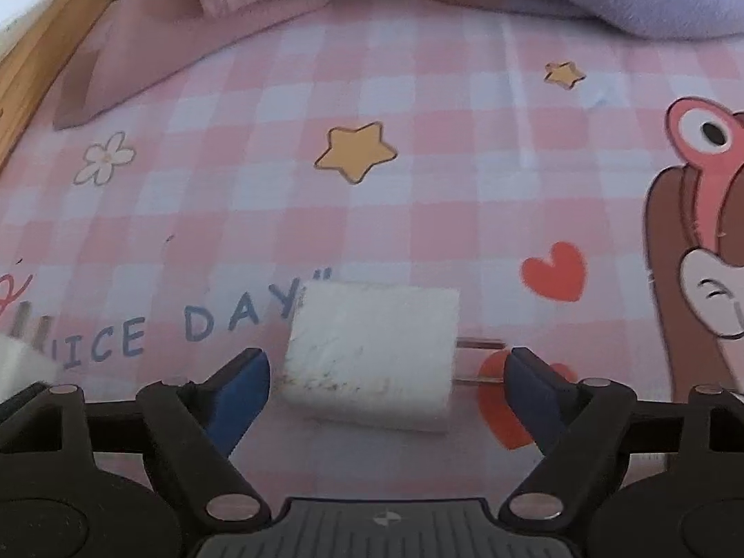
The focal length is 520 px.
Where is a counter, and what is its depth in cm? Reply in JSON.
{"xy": [401, 65], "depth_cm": 25.0}
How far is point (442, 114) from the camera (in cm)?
22.9
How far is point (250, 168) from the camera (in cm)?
22.7
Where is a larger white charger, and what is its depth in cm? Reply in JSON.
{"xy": [373, 355], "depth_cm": 13.2}
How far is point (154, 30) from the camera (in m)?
0.255
